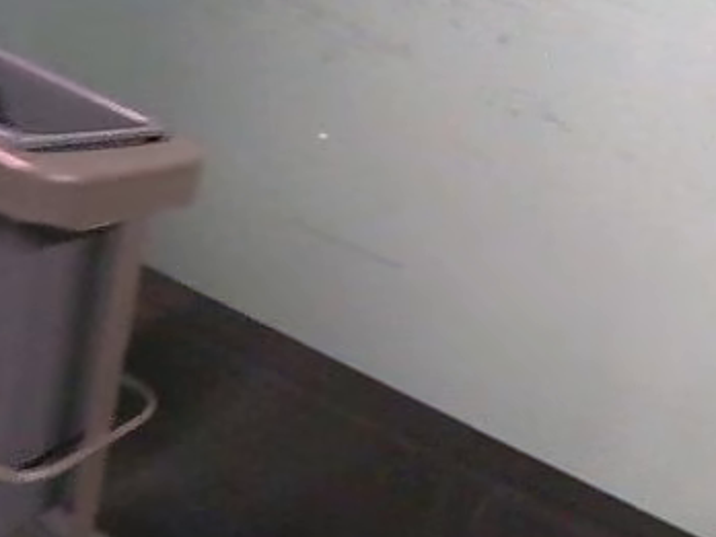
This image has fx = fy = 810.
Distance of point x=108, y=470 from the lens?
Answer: I'd say 34.3 centimeters.
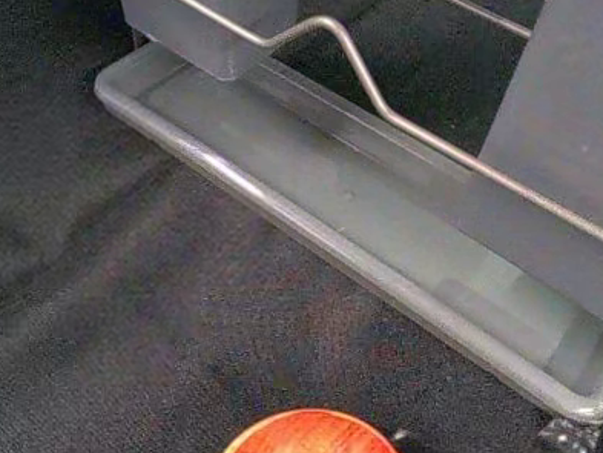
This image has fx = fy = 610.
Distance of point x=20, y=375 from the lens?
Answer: I'd say 20.0 centimeters.
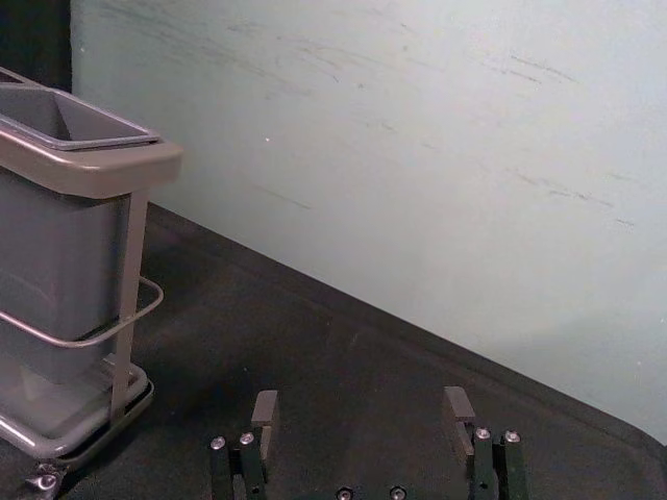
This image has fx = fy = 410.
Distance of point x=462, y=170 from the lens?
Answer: I'd say 63.5 centimeters.
